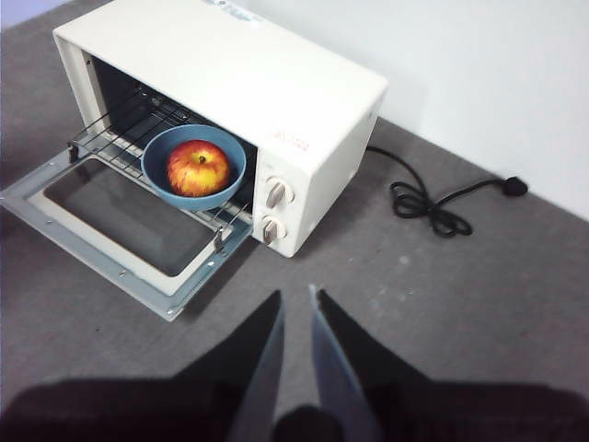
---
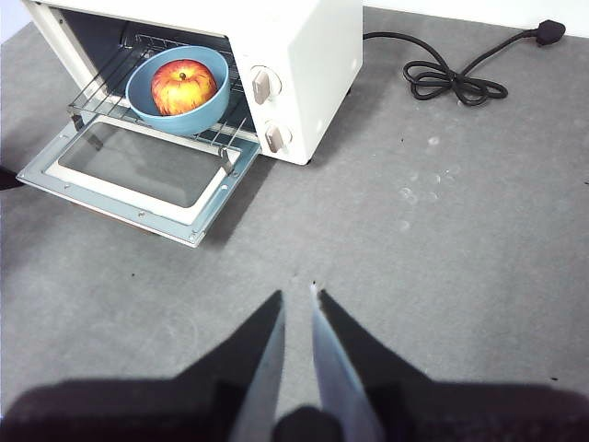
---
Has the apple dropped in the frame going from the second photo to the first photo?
Yes
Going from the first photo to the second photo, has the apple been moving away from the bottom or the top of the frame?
The bottom
